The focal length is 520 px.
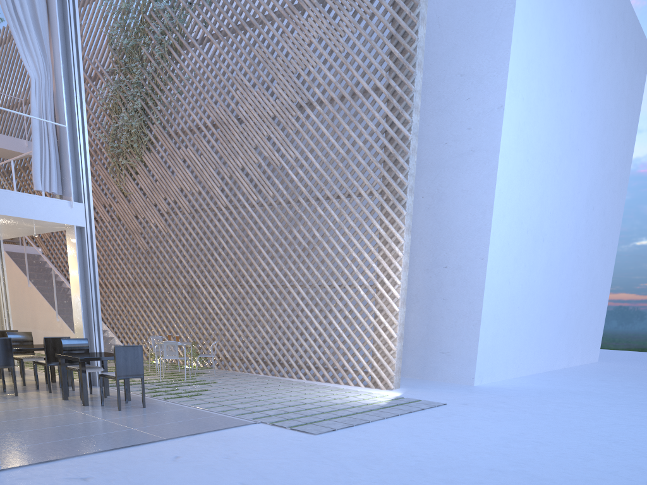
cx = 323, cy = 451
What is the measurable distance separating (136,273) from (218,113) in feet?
6.87

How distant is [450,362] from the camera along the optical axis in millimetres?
5367

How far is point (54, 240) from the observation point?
708 cm

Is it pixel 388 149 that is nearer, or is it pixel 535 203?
pixel 388 149

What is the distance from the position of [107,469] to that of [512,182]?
4.75 m

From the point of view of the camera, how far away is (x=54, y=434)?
106 inches

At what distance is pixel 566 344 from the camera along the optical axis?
7362 millimetres

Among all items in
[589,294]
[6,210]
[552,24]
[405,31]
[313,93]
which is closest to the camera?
[6,210]

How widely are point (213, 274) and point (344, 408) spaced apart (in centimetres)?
280

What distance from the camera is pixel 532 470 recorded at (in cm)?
240

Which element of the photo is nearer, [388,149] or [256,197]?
[388,149]

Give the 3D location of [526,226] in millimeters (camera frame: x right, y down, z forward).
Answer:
(2131, -2370, 5471)

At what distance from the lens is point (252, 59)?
4.83 m

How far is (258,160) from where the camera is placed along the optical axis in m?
5.02

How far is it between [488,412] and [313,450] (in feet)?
5.79

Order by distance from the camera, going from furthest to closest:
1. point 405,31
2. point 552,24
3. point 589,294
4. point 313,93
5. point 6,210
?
point 589,294
point 552,24
point 313,93
point 405,31
point 6,210

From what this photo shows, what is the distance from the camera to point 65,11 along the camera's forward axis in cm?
363

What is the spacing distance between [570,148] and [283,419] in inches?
210

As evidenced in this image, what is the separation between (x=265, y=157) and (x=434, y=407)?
10.1ft

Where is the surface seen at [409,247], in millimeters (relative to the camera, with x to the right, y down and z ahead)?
(749, -1783, 4551)

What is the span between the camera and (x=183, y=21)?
5158mm

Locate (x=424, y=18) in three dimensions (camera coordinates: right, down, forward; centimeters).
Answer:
(80, -341, 410)

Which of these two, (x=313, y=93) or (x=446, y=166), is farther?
(x=446, y=166)
